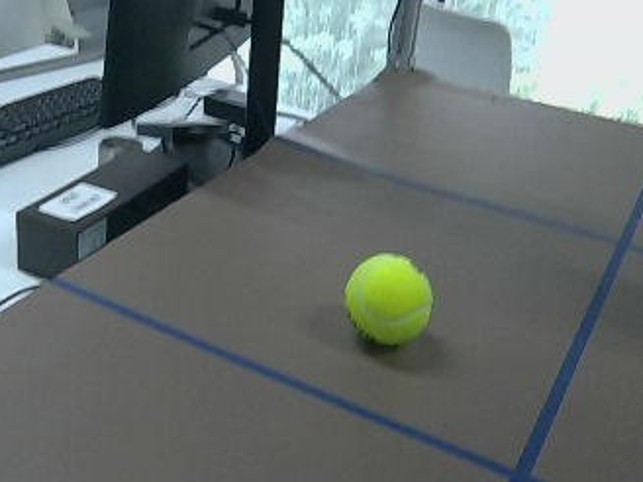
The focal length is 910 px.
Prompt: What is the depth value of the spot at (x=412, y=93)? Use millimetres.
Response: 1308 millimetres

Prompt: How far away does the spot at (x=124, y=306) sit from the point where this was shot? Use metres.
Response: 0.724 metres

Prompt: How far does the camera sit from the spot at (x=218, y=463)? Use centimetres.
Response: 58.3 centimetres

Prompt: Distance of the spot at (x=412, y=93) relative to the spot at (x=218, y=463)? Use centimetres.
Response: 82.9 centimetres

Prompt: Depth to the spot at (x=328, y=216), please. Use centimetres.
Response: 92.2 centimetres

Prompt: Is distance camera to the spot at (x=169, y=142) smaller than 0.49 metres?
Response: No

